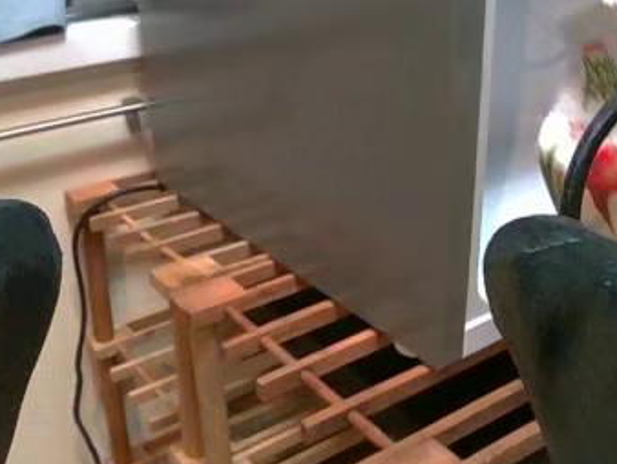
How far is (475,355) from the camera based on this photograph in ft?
1.655

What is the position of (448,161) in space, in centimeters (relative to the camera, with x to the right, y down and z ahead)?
(7.7, -3.9, 42.2)

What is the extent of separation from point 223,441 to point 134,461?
0.328 meters

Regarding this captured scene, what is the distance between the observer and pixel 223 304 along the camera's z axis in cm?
55.8

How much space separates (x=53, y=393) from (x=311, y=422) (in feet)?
1.603

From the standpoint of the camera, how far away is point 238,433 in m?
0.666

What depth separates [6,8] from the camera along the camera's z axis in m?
0.661

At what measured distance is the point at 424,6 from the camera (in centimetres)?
40.1

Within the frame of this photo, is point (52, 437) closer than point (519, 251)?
No

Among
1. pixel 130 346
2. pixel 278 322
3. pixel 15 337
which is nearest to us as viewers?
pixel 15 337

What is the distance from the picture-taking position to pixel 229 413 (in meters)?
0.653

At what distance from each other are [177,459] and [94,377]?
23.6 centimetres

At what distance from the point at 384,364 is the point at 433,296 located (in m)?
0.094

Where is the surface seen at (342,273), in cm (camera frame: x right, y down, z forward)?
(2.3, 2.9, 53.7)

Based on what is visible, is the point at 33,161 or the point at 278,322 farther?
the point at 33,161

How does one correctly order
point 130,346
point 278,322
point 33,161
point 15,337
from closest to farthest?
1. point 15,337
2. point 278,322
3. point 33,161
4. point 130,346

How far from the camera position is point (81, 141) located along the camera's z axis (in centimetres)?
73.8

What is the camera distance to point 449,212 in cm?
43.5

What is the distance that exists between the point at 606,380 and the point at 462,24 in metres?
0.336

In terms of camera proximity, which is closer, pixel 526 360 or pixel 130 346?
pixel 526 360

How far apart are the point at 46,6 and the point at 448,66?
1.446 ft

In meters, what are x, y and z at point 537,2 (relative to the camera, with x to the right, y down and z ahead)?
(0.220, -0.222, 0.728)

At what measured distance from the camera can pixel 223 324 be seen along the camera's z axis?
1.869 feet
